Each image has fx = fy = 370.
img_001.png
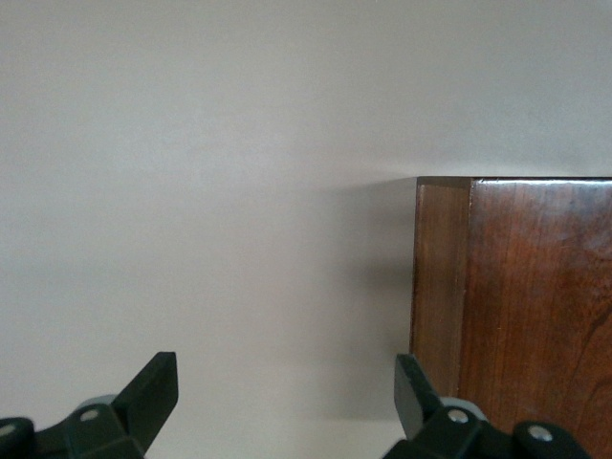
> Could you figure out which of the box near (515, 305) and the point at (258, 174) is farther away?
point at (258, 174)
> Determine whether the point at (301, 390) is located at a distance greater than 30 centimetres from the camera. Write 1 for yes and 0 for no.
1
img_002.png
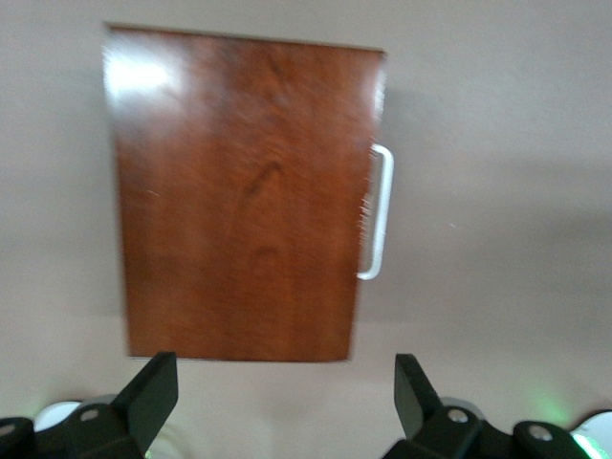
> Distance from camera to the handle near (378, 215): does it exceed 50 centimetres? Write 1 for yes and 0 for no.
1
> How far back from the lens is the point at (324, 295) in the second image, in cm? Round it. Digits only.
42
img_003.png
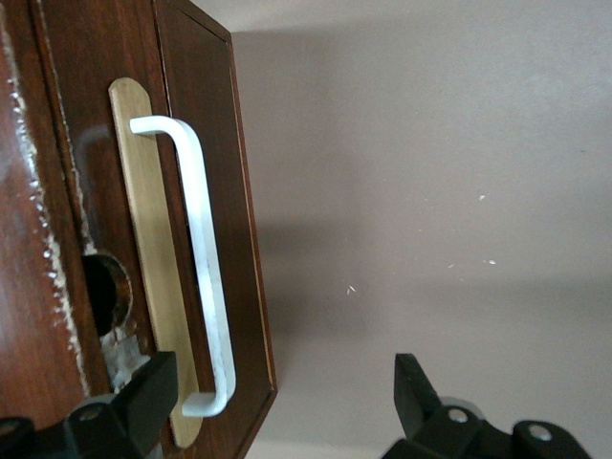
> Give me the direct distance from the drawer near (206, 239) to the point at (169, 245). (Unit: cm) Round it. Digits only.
3
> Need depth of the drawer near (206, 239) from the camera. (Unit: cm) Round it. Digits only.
19
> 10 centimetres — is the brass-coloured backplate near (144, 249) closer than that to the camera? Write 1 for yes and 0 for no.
0
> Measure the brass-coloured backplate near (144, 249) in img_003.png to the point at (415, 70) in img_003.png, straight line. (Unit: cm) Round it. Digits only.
24
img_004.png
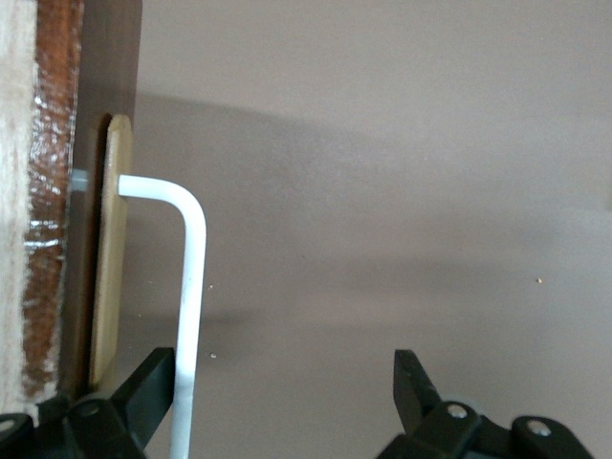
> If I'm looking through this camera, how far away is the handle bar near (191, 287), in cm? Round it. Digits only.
13
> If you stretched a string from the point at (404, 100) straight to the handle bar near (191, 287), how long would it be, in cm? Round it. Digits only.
26
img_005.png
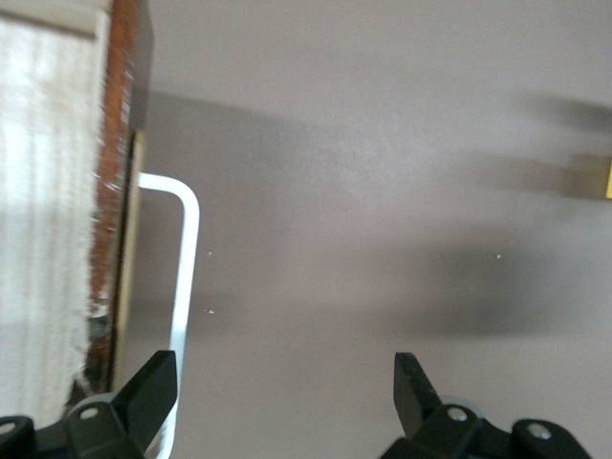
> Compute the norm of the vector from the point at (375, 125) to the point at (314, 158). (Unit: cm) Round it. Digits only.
7
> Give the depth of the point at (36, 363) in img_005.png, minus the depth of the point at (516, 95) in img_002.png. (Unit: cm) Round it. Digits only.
-28
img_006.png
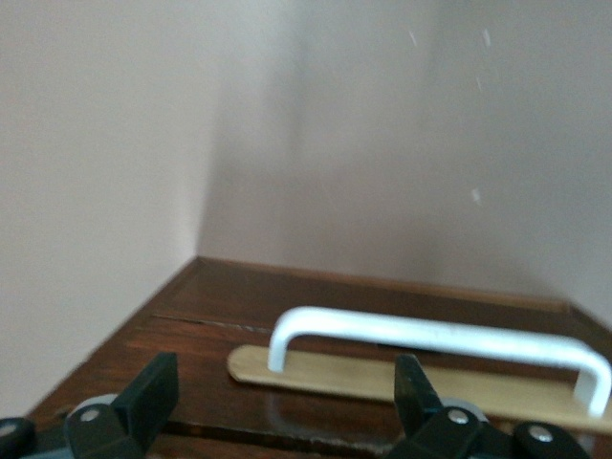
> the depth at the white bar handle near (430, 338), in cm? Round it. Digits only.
18
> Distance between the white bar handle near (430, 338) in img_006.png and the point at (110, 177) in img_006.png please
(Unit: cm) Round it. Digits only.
29
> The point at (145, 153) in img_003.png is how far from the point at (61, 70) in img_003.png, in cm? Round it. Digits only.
5
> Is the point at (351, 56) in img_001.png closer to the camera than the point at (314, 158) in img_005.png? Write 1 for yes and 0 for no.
0
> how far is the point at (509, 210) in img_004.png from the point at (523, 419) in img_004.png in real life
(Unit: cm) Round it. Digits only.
29
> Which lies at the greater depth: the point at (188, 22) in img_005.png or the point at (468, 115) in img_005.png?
point at (468, 115) in img_005.png
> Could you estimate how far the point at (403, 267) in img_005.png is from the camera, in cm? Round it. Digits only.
39
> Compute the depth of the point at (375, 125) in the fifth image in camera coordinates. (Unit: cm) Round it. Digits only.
36
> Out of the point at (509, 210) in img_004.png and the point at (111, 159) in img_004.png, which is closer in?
point at (111, 159) in img_004.png
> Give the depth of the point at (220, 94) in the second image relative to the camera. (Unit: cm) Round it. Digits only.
35
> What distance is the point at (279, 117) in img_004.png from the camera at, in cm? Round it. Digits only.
29
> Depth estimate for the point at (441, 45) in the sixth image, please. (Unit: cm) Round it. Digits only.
28
